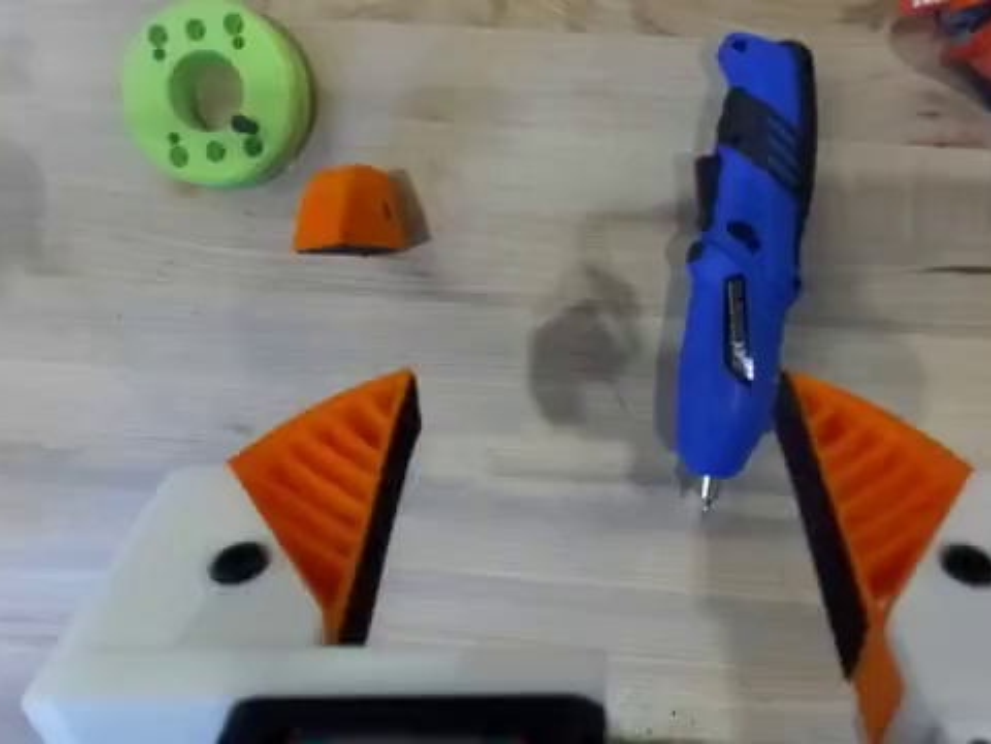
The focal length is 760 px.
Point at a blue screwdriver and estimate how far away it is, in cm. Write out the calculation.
Pixel: (748, 269)
Opposite edges: (721, 477), (769, 40)
Size in pixels = √((769 − 721)² + (477 − 40)²) = 440 px
True size ≈ 19.8 cm
Distance = focal length × true size ÷ size in pixels = 760 × 19.8 ÷ 440 = 34.2 cm
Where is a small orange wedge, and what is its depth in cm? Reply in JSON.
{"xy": [354, 211], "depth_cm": 31.6}
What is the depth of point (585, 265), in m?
0.38
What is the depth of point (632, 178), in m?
0.38
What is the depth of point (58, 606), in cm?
42.5
